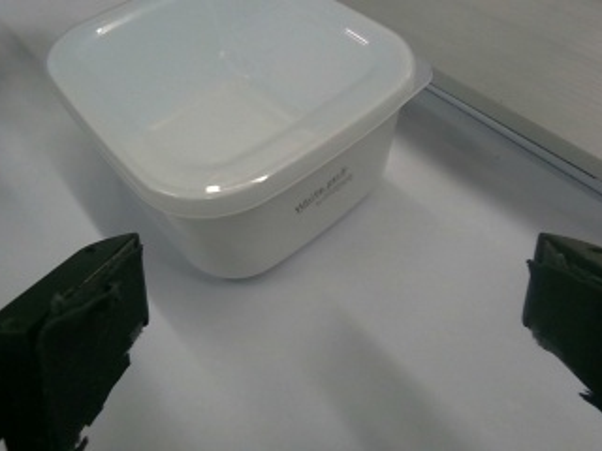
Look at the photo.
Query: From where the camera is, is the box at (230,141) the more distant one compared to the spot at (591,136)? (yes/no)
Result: no
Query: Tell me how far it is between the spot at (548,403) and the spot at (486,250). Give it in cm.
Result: approx. 6.2 cm
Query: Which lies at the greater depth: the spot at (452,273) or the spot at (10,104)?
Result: the spot at (10,104)
